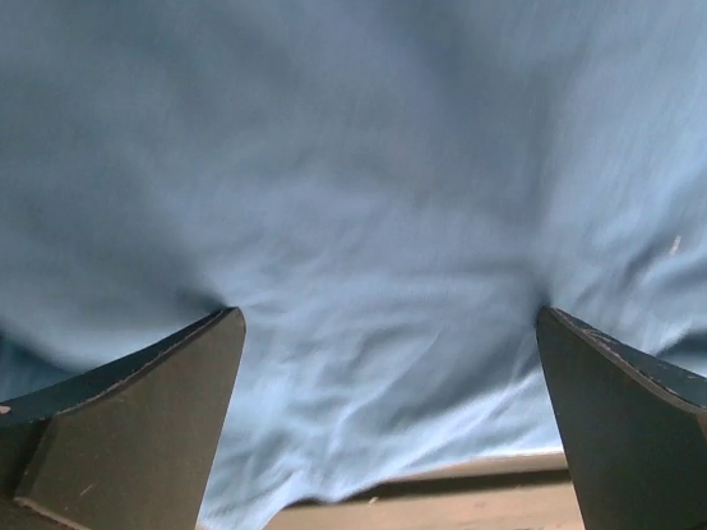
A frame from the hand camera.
[request] Give the horizontal offset in the image from the fingertips to the cloth near (391,175).
[reply] Right: 4mm
[request] how far forward along the gripper's pointing direction is the cloth near (391,175) relative to the finger tips
[reply] ~14mm
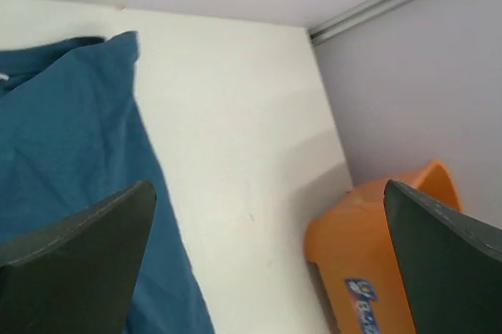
[request] Give the horizontal offset in the image from the fingertips to the shirt near (39,130).
[reply] Left: 190mm
[request] how far forward along the gripper's pointing direction is the shirt near (39,130) relative to the finger tips
[reply] ~145mm
